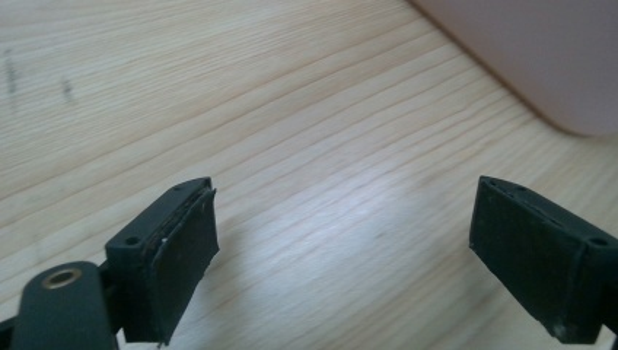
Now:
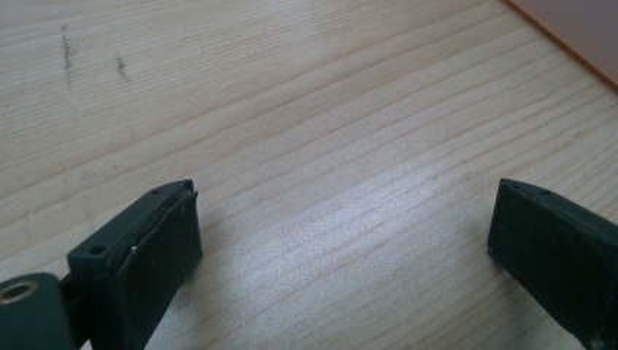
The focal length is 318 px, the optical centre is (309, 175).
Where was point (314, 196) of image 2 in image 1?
[252, 208]
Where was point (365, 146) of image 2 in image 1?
[300, 160]
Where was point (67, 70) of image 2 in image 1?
[12, 95]
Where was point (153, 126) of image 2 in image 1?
[100, 148]
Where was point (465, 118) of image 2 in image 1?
[392, 131]
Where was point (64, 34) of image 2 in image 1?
[9, 58]
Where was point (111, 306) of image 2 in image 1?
on the gripper
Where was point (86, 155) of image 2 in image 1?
[33, 178]
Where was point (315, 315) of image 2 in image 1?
[251, 318]
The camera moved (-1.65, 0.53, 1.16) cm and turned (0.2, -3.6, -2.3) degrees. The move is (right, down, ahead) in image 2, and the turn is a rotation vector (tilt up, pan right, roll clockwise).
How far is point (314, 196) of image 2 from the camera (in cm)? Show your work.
Match in image 1: (252, 208)
Lens distortion: small
Corrected for the turn = (252, 208) rotated by (-0.2, 3.6, 2.3) degrees = (271, 207)
Disparity in x = 271 - 314 = -43 px
Pixels from centre = 271 - 309 = -38 px
Depth = (focal length · move right - pixels from centre · move ahead) / disparity = (318 · (-1.65) - (-38) · 1.16) / (-43) = (-524.7 - (-44.08)) / (-43) = -480.62 / (-43) = 11.2 cm
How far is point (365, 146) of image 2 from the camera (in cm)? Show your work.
Match in image 1: (300, 160)
Lens distortion: small
Corrected for the turn = (300, 160) rotated by (-0.2, 3.6, 2.3) degrees = (321, 161)
Disparity in x = 321 - 365 = -44 px
Pixels from centre = 321 - 309 = 12 px
Depth = (focal length · move right - pixels from centre · move ahead) / disparity = (318 · (-1.65) - 12 · 1.16) / (-44) = (-524.7 - 13.92) / (-44) = -538.62 / (-44) = 12.2 cm
